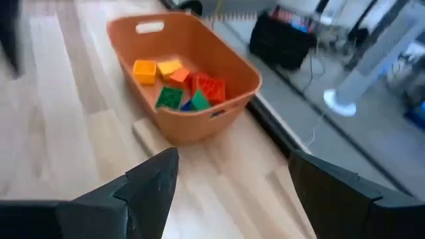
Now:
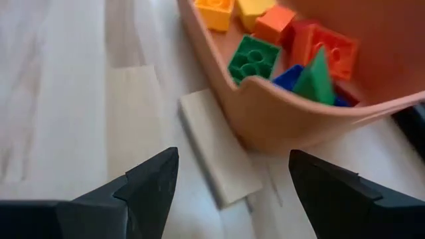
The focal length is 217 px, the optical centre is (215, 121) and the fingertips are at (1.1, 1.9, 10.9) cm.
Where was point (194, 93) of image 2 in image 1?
[140, 120]
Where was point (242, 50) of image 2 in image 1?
[163, 94]
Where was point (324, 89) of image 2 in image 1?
[203, 107]
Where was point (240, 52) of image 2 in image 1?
[162, 95]
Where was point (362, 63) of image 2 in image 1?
[229, 91]
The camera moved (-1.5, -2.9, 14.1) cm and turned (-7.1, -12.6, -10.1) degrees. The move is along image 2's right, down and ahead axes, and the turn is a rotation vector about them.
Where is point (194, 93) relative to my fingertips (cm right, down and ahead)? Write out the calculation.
In image 1: (140, 120)
Lens distortion: small
Without the rotation = (140, 120) rotated by (7.1, 12.6, 10.1) degrees = (193, 85)
Disparity in y = 85 - 93 = -8 px, too small to triangulate
Depth by eye ≈ 15.1 cm
Right of the camera = (x - centre x) * depth / focal length = (194 - 215) * 15.1 / 217 = -1.5 cm
Down from the camera = (y - centre y) * depth / focal length = (93 - 121) * 15.1 / 217 = -1.9 cm
From the fingertips = (right, down, depth) - fingertips = (-1.5, -1.9, 15.1) - (1.1, 1.9, 10.9) = (-2.6, -3.8, 4.2) cm
Between the fingers? no
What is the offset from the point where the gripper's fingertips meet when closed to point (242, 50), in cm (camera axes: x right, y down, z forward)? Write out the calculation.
In image 1: (163, 94)
Lens distortion: small
Without the rotation = (163, 94) rotated by (7.1, 12.6, 10.1) degrees = (219, 63)
Disparity in x = 219 - 242 = -23 px
Pixels from centre = 219 - 215 = 4 px
Depth = (focal length * move right - pixels from centre * move ahead) / disparity = (217 * (-1.5) - 4 * 14.1) / (-23) = (-325.5 - 56.4) / (-23) = -381.9 / (-23) = 16.6 cm
Right of the camera = (x - centre x) * depth / focal length = (242 - 215) * 16.6 / 217 = 2.1 cm
Down from the camera = (y - centre y) * depth / focal length = (50 - 121) * 16.6 / 217 = -5.4 cm
From the fingertips = (right, down, depth) - fingertips = (2.1, -5.4, 16.6) - (1.1, 1.9, 10.9) = (1.0, -7.3, 5.7) cm
Between the fingers? no
